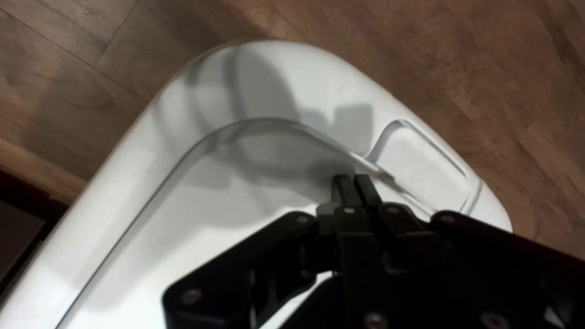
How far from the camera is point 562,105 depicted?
1078 mm

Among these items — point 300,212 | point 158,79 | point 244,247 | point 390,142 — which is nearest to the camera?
point 244,247

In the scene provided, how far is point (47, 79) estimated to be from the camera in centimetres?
62.6

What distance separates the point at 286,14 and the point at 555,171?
1.09m

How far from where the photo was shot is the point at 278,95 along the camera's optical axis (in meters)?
0.15

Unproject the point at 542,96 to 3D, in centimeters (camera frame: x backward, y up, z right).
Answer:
(-103.7, 21.5, 76.7)

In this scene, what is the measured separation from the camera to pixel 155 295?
174 millimetres

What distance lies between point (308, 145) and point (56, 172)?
0.72 meters

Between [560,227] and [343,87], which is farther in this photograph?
[560,227]

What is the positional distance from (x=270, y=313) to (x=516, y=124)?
117.7 centimetres

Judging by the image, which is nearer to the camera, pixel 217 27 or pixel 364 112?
pixel 364 112

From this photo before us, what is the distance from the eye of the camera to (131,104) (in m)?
0.69

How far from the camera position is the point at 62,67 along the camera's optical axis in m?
0.63

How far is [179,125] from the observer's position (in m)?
0.14

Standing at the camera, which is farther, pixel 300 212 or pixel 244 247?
pixel 300 212

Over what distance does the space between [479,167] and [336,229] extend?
1.09 m

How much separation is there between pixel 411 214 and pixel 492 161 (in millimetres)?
1106

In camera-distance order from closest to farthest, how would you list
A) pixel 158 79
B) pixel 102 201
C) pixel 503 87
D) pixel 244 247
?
pixel 244 247 < pixel 102 201 < pixel 158 79 < pixel 503 87

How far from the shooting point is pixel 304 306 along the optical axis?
0.279 feet

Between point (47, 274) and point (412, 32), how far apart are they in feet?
2.87

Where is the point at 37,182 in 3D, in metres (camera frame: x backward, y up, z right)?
(-0.677, -0.034, -0.517)

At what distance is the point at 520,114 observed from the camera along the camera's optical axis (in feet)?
3.39

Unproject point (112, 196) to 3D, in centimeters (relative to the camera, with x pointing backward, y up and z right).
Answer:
(-14.7, -1.4, -8.0)
